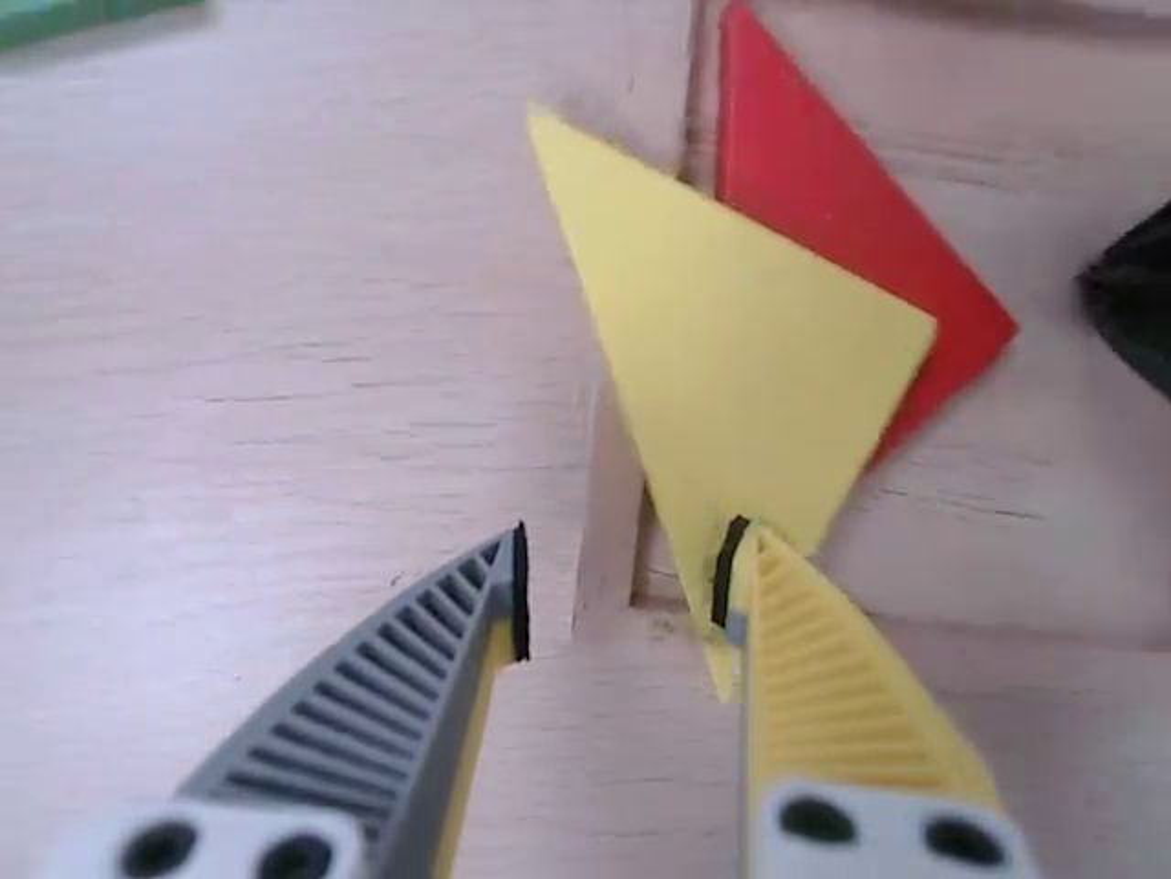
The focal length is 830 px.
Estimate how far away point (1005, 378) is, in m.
0.14
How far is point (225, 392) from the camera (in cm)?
14.1
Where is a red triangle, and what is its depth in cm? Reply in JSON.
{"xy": [794, 169], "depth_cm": 13.7}
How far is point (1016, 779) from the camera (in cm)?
15.7
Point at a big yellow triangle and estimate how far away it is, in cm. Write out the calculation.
Location: (762, 365)
Edges: (612, 369), (866, 282)
Span in the image = sqrt((866 - 612)^2 + (369 - 282)^2) = 268 px
Real span ≈ 4.3 cm
Depth = focal length * real span / span in the image = 830 * 4.3 / 268 = 13.3 cm
